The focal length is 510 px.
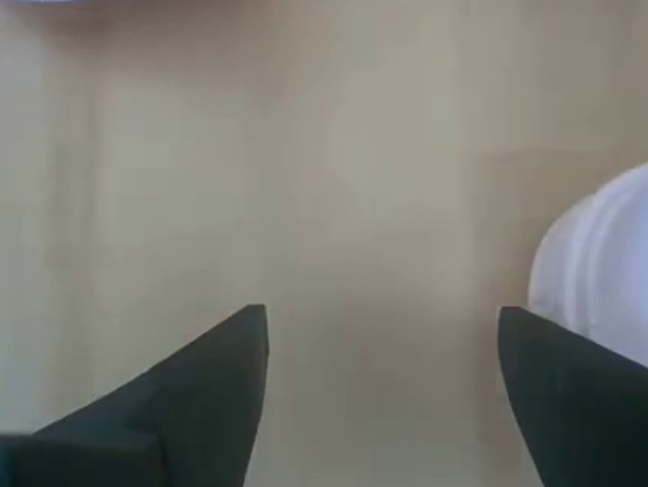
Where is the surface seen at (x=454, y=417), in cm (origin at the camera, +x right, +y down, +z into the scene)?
(3.1, 4.2, 12.2)

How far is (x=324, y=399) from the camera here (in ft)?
0.410

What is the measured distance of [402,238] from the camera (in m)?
0.129

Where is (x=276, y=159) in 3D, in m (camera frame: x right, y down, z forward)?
(-0.012, -0.022, 0.135)

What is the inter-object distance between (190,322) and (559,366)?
8.7 cm

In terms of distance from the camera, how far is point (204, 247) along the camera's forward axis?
0.437ft

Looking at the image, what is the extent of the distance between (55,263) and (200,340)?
0.070 metres

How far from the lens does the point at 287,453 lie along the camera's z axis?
12.4 cm

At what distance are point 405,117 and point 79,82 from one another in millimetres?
90

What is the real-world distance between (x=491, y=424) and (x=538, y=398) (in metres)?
0.036

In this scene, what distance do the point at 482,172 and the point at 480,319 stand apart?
3.7 cm

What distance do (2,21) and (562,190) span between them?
160 millimetres

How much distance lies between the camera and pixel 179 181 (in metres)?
0.136

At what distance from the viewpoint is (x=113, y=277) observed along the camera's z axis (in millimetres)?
134

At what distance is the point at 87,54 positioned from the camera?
0.144m

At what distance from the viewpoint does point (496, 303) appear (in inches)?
4.90

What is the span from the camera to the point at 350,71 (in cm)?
13.7

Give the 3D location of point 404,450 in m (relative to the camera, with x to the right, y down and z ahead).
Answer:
(0.019, 0.049, 0.122)
